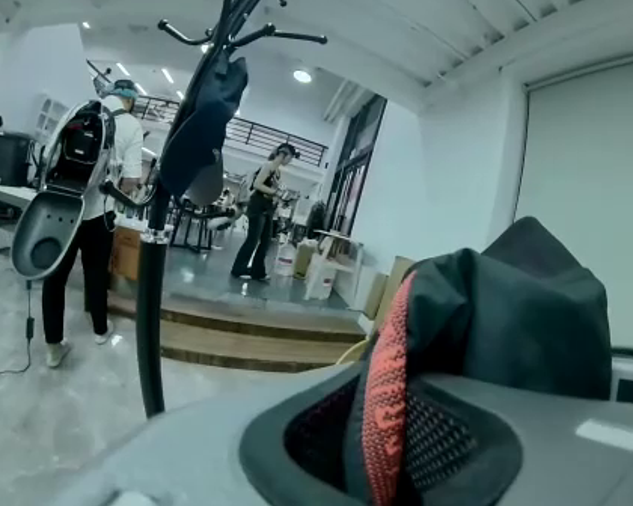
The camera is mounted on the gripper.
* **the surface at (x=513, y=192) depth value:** 1.13 m.
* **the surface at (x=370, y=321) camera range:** 2.20 m.
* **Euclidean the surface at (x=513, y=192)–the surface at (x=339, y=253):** 1.91 m.
